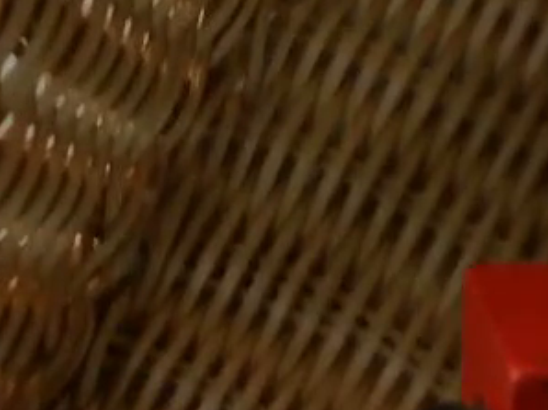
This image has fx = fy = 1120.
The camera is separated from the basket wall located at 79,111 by 18.8 cm.
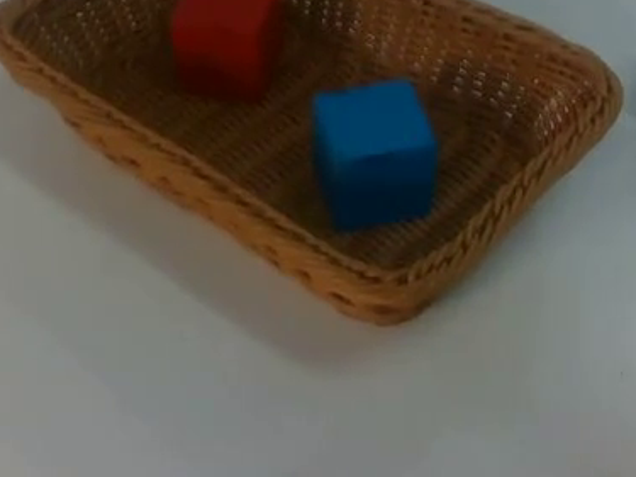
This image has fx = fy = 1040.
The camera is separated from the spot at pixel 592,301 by 50.6 cm.
